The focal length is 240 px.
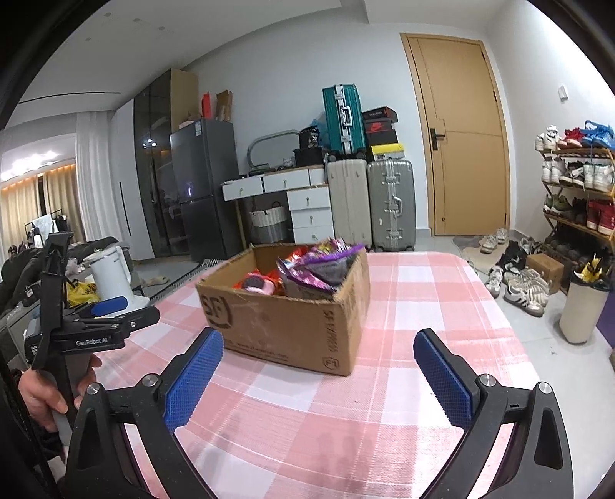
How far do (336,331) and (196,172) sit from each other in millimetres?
2289

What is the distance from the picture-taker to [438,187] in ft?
6.830

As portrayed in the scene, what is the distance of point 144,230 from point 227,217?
1356 millimetres

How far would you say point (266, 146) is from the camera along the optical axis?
85.17 inches

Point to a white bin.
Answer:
[582,307]

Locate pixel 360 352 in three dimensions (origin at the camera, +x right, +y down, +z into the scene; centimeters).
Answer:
(5.0, 10.1, 26.3)

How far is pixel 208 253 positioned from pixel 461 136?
9.314 ft

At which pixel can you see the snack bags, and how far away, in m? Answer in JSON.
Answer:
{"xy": [315, 265], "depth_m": 0.259}

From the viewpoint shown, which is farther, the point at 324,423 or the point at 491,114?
the point at 491,114

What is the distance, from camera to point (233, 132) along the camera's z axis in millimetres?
2225

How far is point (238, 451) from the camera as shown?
149mm

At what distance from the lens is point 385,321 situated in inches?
12.32

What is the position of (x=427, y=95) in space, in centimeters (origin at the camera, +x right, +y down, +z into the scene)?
(109.5, -172.2, 172.1)

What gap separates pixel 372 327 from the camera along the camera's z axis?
30.5 cm

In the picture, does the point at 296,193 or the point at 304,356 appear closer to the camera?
the point at 304,356

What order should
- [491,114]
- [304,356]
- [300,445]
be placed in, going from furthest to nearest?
[491,114], [304,356], [300,445]

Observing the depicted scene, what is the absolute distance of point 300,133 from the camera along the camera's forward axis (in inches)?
72.02

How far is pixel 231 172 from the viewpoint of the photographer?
220.4cm

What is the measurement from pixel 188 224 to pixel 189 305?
205.1cm
